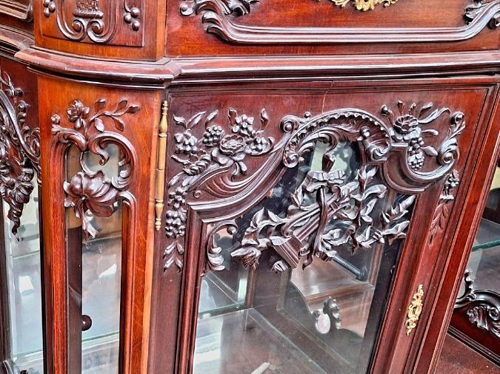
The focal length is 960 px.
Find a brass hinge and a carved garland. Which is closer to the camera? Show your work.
Brass hinge: pixel (161, 166), depth ≈ 143.9 cm
Carved garland: pixel (7, 140), depth ≈ 167.2 cm
Depths: 143.9 < 167.2
Answer: brass hinge
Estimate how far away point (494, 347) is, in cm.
235.5
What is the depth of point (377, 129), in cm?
160.2
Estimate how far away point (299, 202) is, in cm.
161.3
